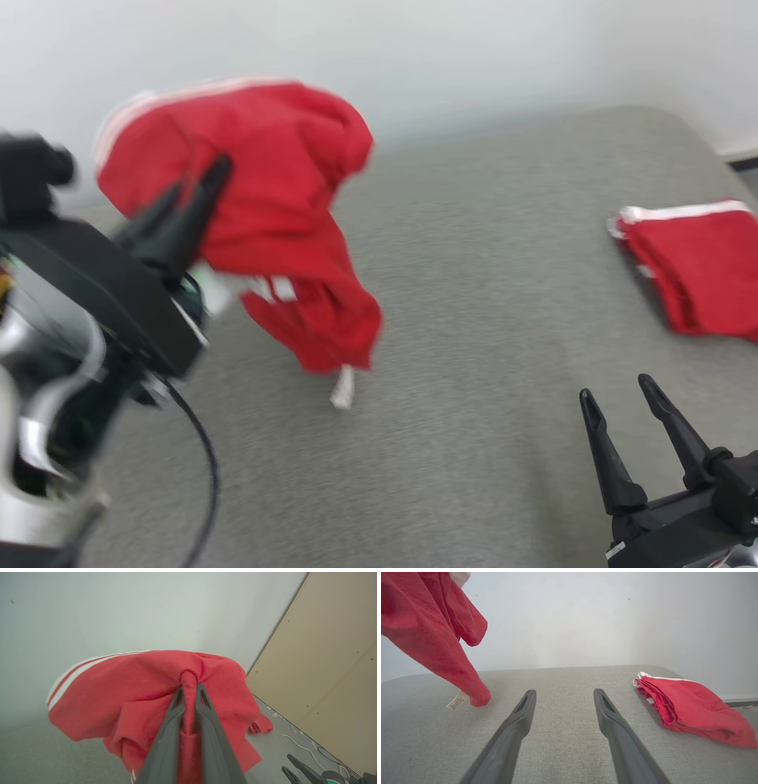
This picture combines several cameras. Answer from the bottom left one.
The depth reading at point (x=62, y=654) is 38 cm.
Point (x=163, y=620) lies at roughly 55 cm from the camera.
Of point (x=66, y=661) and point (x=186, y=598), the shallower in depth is point (x=66, y=661).
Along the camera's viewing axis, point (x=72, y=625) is 36 cm out.
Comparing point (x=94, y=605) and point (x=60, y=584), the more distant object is point (x=94, y=605).
